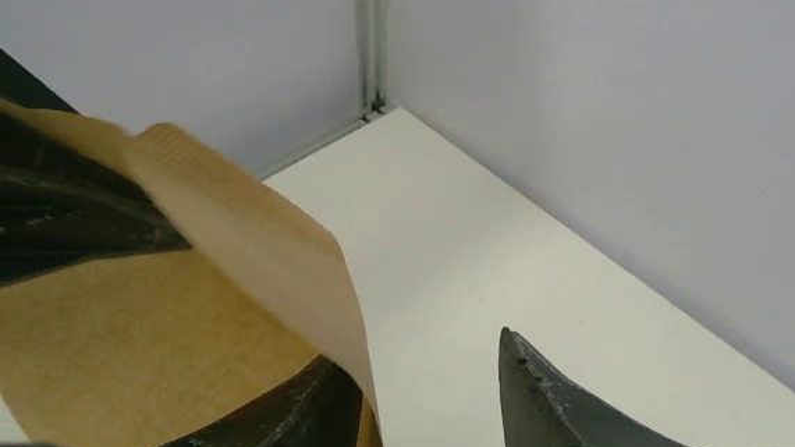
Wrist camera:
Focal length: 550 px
Seen from the camera, the tan paper filter lies at a depth of 14 cm.
The side-to-side move that centers the gripper on the tan paper filter is 8 cm left.
